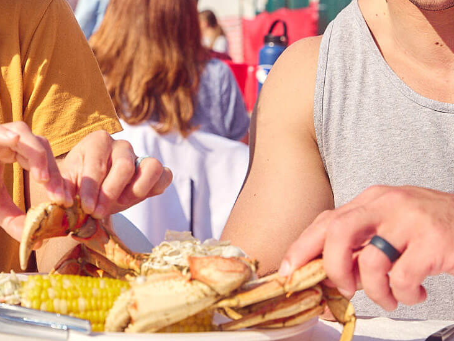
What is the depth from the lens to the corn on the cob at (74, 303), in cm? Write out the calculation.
Edge pixels: (27, 277), (112, 307)
Real size across the line of sight ≈ 12.9 cm
Size in pixels = √((112 − 27)² + (307 − 277)²) = 90 px
Focal length ≈ 900 px
Depth = focal length × real size ÷ size in pixels = 900 × 12.9 ÷ 90 = 129.0 cm
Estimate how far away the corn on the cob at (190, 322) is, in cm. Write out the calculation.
Edge pixels: (157, 332), (215, 328)
Real size across the line of sight ≈ 8.2 cm
Size in pixels = √((215 − 157)² + (332 − 328)²) = 58 px
Depth = focal length × real size ÷ size in pixels = 900 × 8.2 ÷ 58 = 127.2 cm
